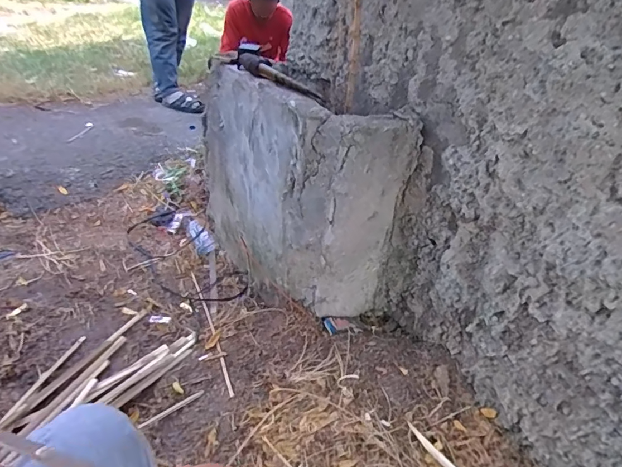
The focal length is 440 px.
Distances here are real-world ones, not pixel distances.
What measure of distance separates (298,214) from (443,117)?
1.271 feet

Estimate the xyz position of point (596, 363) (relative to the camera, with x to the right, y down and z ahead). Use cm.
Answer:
(50.2, 23.0, 79.1)

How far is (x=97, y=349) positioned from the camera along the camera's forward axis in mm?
1109

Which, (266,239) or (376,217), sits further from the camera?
(266,239)

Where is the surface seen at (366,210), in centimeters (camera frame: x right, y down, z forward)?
(13.0, -5.5, 104.4)

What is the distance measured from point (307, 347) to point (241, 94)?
2.245 feet

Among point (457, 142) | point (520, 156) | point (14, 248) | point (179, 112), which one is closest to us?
point (520, 156)

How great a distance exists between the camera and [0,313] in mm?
1174

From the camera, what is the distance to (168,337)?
3.781ft

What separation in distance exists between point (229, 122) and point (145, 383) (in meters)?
0.756

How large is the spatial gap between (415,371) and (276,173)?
0.582 metres

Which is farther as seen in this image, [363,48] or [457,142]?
[363,48]

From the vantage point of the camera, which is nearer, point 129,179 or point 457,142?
point 457,142

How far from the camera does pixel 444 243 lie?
1.008 meters

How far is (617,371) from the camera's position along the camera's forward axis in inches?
29.97

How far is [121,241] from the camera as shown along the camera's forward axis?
4.861 ft

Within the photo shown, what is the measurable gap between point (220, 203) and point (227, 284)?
1.058 feet

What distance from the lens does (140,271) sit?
1371 mm

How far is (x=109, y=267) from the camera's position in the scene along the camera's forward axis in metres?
1.372

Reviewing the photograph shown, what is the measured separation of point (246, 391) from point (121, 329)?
407 millimetres

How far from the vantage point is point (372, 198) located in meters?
1.030

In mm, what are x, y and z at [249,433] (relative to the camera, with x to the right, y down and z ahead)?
(-133, 428, 938)

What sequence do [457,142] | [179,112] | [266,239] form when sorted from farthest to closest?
[179,112]
[266,239]
[457,142]
